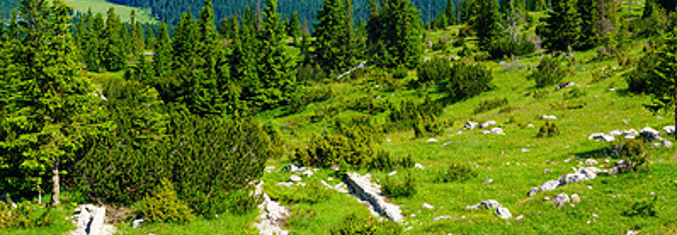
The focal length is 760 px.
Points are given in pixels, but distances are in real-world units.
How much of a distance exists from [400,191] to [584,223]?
269 inches

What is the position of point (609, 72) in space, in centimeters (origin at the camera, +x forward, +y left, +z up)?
(5109, -1840, 308)

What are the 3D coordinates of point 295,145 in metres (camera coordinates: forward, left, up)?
(39.90, 2.28, -1.44)

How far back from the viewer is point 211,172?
85.5 ft

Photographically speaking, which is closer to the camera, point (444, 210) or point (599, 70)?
point (444, 210)

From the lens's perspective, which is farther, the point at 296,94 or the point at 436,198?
the point at 296,94

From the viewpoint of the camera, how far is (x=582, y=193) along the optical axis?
24645 millimetres

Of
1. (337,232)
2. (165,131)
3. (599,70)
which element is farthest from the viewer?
(599,70)

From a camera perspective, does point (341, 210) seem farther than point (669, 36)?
No

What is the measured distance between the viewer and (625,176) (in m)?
26.0

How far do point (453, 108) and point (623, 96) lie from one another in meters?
12.1

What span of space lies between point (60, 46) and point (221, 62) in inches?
1430

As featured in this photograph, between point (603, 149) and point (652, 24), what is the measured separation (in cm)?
5387

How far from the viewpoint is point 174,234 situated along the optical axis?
902 inches

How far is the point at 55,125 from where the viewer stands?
2459 cm

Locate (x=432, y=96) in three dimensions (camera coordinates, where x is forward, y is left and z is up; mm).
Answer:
(54983, -6873, 1583)

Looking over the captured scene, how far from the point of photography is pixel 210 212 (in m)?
24.8

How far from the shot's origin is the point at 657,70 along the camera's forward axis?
30.9 meters

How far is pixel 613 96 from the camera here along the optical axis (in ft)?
139

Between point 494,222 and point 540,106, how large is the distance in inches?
900

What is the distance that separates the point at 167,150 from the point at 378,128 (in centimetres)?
1922

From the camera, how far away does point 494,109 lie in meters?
46.4

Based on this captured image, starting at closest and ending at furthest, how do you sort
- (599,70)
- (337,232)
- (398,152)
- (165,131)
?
(337,232) → (165,131) → (398,152) → (599,70)
